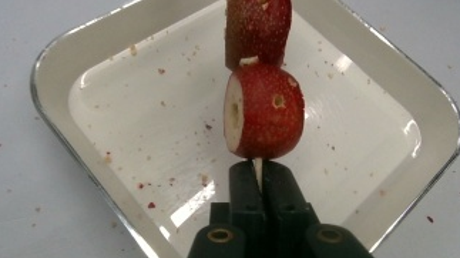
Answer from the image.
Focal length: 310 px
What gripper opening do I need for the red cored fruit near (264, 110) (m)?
around 0.027 m

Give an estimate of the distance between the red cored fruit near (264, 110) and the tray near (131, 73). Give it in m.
around 0.086 m

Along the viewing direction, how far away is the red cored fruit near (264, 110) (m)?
around 0.090 m

